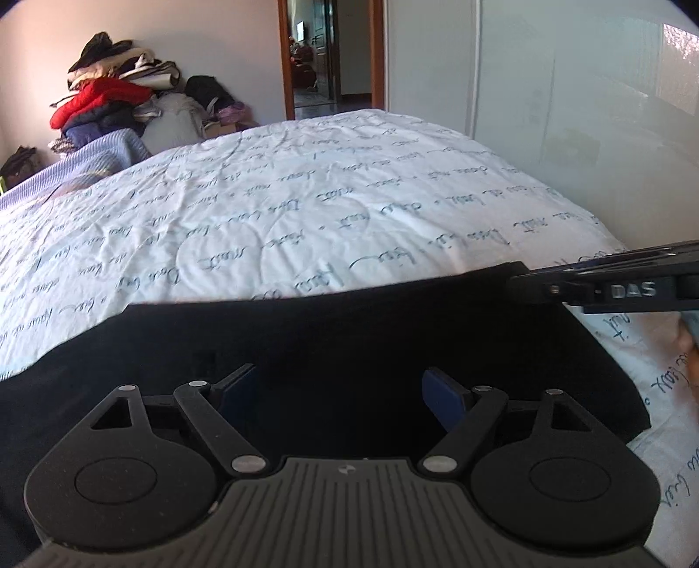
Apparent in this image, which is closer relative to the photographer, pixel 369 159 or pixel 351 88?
pixel 369 159

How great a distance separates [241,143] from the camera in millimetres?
529

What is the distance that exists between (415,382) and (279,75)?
2609 mm

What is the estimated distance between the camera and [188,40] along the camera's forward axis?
162.4cm

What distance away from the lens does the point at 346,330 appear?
180 millimetres

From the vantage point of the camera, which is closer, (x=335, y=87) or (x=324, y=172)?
(x=324, y=172)

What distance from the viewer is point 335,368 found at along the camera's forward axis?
161mm

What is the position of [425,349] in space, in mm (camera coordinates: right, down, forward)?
(43, 31, 170)

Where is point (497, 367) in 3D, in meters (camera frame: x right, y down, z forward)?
(0.083, 0.041, 0.161)

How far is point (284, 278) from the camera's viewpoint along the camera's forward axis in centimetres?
24.7

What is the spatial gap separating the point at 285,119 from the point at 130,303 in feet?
8.31

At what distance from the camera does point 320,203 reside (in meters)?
0.33

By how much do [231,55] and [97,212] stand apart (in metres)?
2.21

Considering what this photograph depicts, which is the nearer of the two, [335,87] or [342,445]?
[342,445]

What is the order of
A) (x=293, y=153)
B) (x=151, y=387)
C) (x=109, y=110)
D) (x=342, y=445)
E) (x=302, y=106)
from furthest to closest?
(x=302, y=106) > (x=109, y=110) > (x=293, y=153) > (x=151, y=387) > (x=342, y=445)

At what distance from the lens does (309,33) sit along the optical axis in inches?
134.74

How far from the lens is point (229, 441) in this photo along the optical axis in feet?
0.22

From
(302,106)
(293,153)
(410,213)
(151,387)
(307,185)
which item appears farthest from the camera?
(302,106)

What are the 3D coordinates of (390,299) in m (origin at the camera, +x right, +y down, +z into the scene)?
(0.028, 0.005, 0.203)

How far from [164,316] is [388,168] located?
1.016 ft

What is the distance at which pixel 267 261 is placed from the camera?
26.4 centimetres

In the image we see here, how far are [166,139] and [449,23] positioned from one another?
1.66 meters
